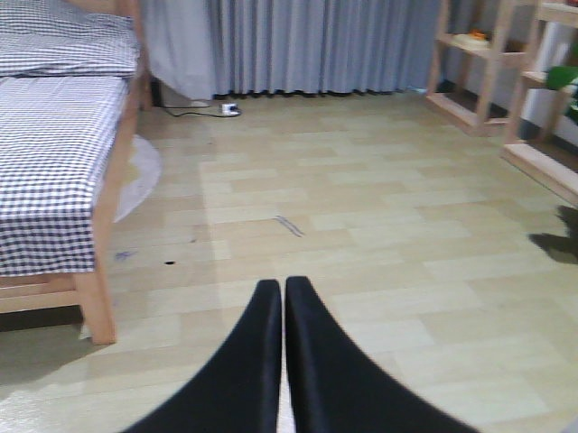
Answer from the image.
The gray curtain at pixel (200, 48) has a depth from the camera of 2924 mm.
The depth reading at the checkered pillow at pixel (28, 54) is 1872 mm.
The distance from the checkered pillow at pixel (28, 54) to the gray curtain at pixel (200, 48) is 1235 mm.
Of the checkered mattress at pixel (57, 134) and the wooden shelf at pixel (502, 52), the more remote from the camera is the wooden shelf.
